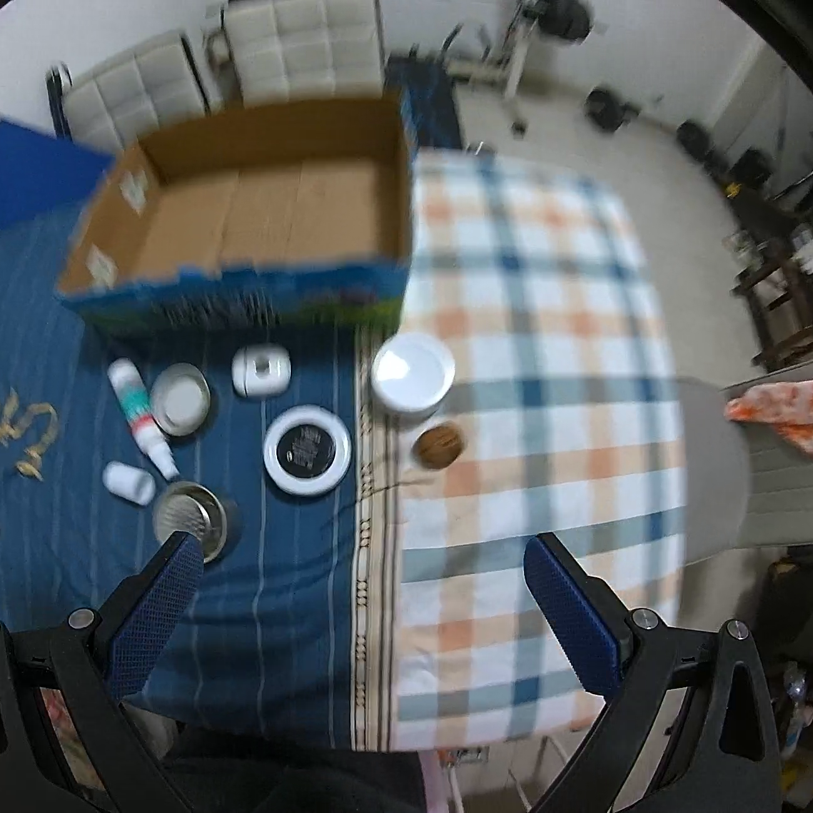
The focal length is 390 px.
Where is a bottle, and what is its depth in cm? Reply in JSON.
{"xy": [124, 374], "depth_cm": 35.4}
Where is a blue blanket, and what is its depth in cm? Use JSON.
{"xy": [273, 594], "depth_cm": 32.7}
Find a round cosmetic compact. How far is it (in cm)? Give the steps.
Pixel: (308, 447)
Endpoints: (307, 406), (307, 496)
Apparent size = 496 - 406 = 90 px
Physical size: about 7.9 cm
Distance from the camera = focal length * physical size / apparent size = 390 * 7.9 / 90 = 34.2 cm
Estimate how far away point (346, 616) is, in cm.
32.2
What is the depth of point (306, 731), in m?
0.299
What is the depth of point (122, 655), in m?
0.063
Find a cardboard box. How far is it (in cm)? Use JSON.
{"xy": [273, 212], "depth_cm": 39.5}
